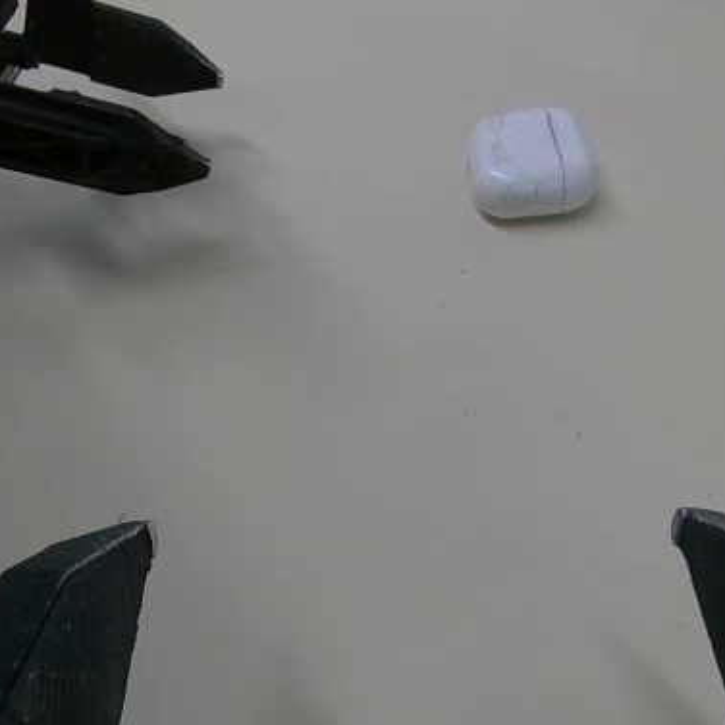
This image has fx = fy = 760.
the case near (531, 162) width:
4.2 cm.
